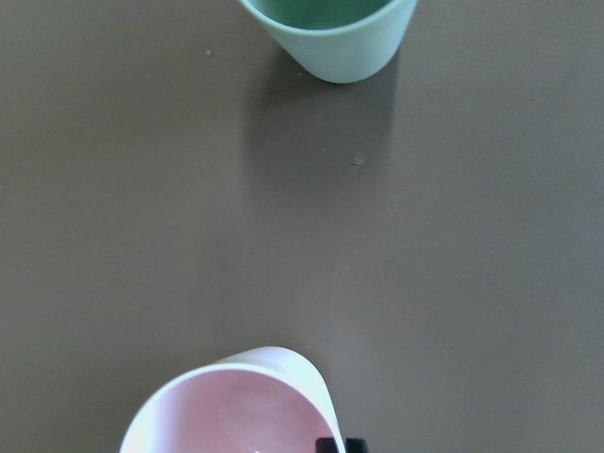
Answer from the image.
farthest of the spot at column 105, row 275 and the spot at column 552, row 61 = spot at column 105, row 275
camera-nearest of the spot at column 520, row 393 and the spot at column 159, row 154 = spot at column 520, row 393
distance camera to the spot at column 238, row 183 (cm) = 23.3
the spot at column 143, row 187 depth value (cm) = 24.2
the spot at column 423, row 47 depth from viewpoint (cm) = 21.7
